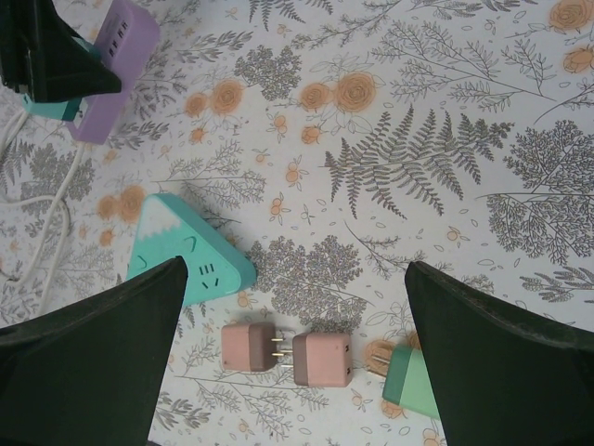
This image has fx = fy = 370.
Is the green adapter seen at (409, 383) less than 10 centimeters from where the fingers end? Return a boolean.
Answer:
False
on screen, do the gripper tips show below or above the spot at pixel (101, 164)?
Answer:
Below
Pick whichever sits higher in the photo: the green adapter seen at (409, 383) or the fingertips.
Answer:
The fingertips
